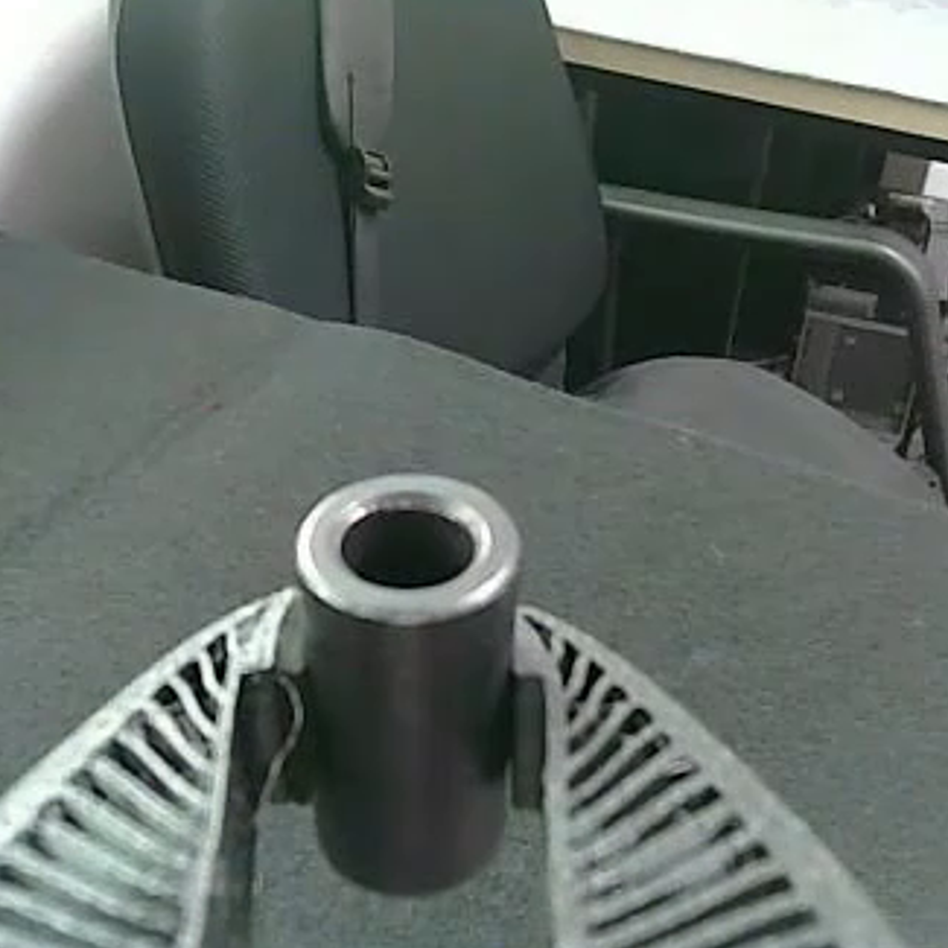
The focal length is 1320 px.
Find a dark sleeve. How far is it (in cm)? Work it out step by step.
Position in the image: (401, 824)
Edges: (399, 897), (410, 474)
Span in pixels = √((410 - 399)² + (897 - 474)²) = 423 px
Actual span ≈ 4.2 cm
Depth = focal length × actual span / span in pixels = 1320 × 4.2 / 423 = 13.1 cm
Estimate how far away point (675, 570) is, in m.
0.388
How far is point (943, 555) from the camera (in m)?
0.407
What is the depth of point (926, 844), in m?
0.304
